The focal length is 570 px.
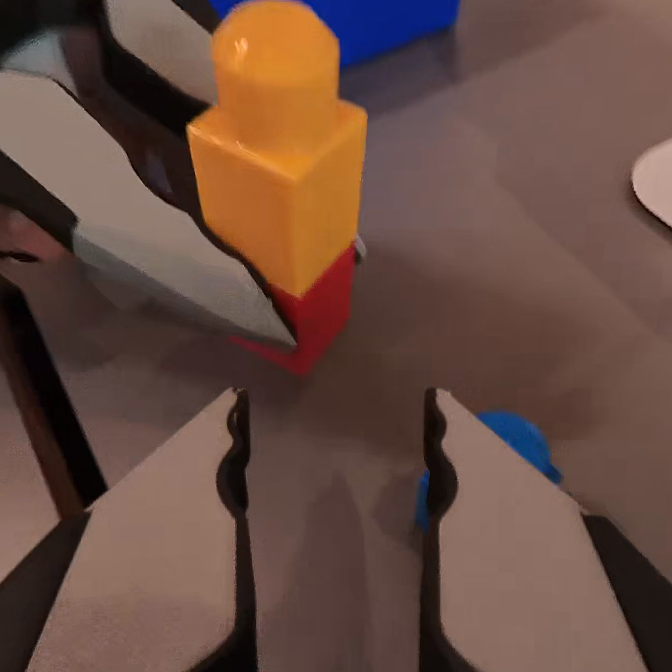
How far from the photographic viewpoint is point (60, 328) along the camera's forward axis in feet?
0.890

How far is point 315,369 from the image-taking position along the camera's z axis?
24.5cm

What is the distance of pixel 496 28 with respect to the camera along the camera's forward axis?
391mm

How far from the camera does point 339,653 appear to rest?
17.1cm

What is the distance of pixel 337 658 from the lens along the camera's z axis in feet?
0.559

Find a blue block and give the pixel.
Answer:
[521, 445]

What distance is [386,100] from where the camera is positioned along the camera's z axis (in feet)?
1.173

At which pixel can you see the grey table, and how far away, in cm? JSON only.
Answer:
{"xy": [580, 61], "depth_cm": 36.3}

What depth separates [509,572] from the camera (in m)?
0.076

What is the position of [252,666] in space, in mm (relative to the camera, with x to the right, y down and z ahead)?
(-11, 44, 68)

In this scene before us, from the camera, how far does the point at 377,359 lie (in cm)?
24.5

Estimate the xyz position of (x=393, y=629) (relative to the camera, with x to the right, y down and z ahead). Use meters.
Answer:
(0.019, 0.099, 0.174)
